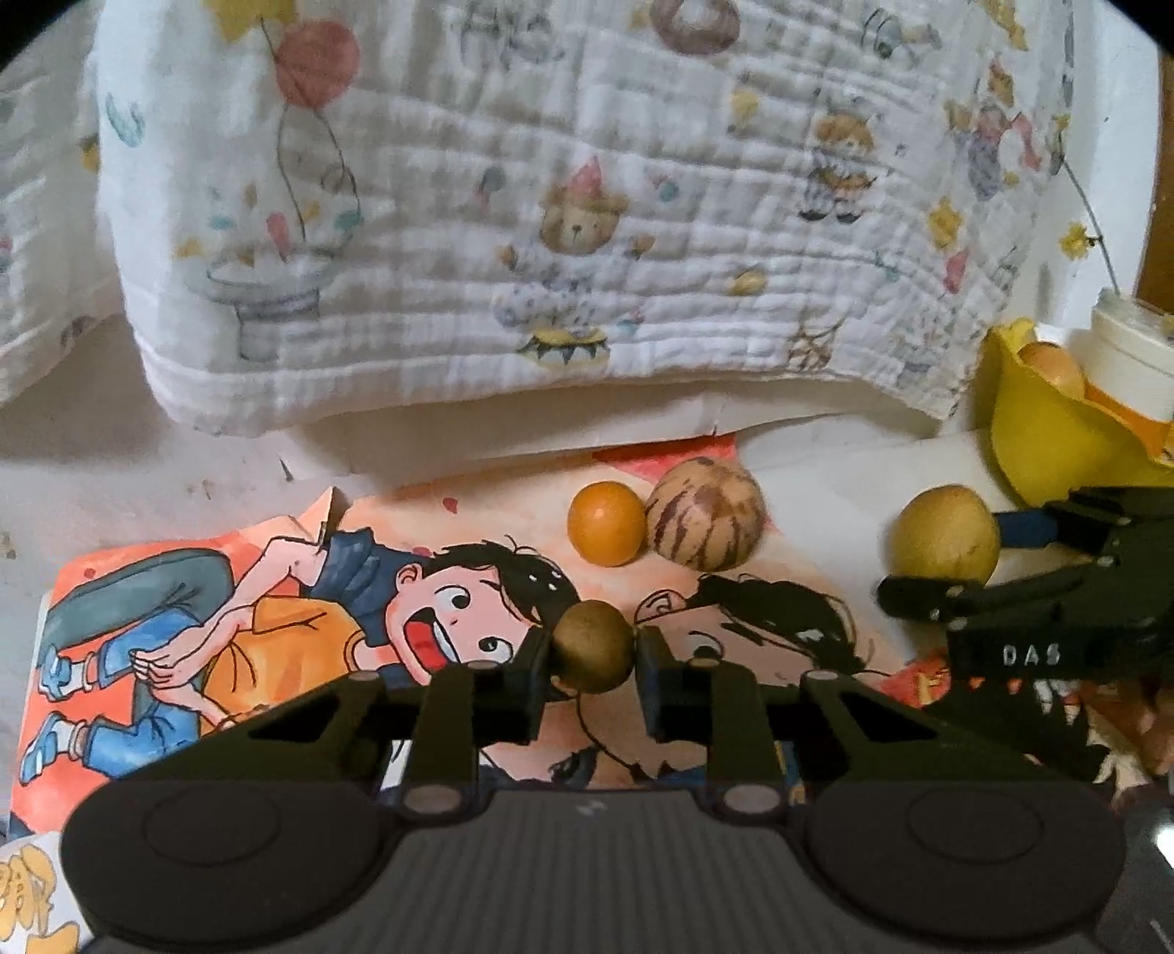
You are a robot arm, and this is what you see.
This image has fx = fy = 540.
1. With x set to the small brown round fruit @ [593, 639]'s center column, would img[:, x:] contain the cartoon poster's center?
no
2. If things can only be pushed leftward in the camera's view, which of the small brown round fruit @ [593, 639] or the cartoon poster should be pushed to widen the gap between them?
the cartoon poster
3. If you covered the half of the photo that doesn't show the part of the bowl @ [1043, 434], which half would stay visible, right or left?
right
